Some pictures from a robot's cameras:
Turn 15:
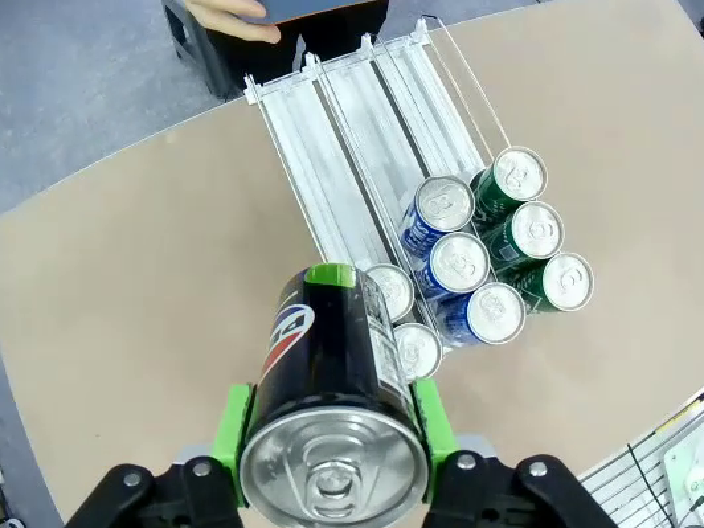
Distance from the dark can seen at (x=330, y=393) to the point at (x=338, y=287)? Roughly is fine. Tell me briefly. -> It comes to 7 cm.
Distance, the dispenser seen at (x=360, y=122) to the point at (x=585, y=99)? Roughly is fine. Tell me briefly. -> Estimated: 31 cm.
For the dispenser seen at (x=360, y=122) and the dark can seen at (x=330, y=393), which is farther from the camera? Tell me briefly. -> The dispenser.
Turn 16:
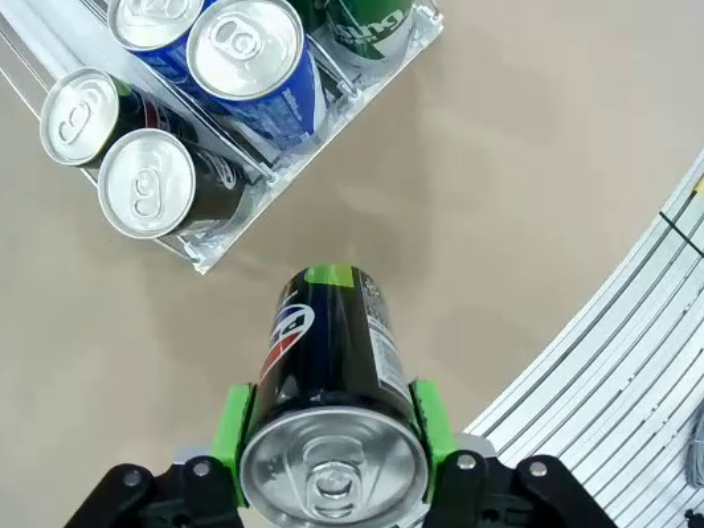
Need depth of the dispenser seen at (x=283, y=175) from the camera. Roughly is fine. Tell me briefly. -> About 32 cm from the camera.
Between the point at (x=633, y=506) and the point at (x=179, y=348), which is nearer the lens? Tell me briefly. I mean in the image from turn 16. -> The point at (x=179, y=348) sits closer.
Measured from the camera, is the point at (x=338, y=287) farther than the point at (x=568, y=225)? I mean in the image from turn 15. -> No
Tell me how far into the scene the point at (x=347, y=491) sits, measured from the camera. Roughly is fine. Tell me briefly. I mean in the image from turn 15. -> 11 cm from the camera.
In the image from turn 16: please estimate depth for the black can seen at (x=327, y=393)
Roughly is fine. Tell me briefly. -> Around 11 cm.
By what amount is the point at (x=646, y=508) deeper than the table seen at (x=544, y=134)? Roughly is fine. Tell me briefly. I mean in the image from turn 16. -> Close to 16 cm.
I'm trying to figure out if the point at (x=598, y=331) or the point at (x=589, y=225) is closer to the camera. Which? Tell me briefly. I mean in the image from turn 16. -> Pretty sure it's the point at (x=589, y=225).
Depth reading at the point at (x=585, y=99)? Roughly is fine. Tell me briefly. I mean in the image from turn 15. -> Maybe 57 cm.
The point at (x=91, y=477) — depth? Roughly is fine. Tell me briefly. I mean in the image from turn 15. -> 49 cm or so.
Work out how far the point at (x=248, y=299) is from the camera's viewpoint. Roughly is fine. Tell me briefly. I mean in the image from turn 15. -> The depth is 52 cm.
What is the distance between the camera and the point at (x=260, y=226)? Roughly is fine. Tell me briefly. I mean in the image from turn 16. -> I'd say 33 cm.
